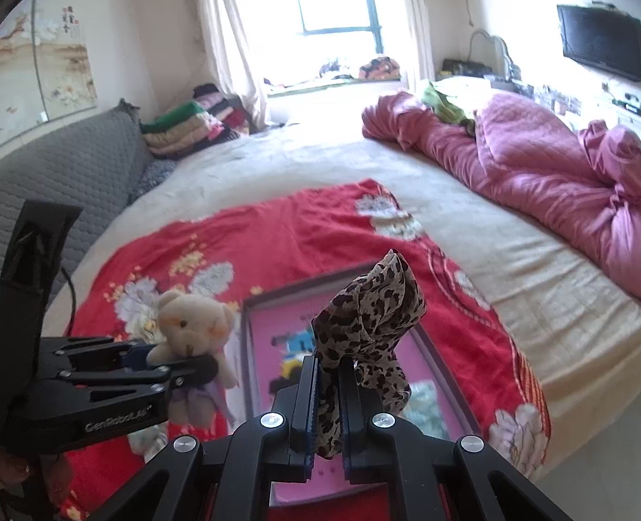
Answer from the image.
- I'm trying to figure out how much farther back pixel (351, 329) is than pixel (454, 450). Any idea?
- about 5.7 cm
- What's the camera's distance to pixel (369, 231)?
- about 56.7 cm
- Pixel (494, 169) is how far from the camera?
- about 59.0 cm
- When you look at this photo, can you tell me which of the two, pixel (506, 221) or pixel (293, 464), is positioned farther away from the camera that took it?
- pixel (506, 221)
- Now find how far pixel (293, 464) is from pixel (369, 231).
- about 53.0 cm
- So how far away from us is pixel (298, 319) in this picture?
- about 41.0 cm
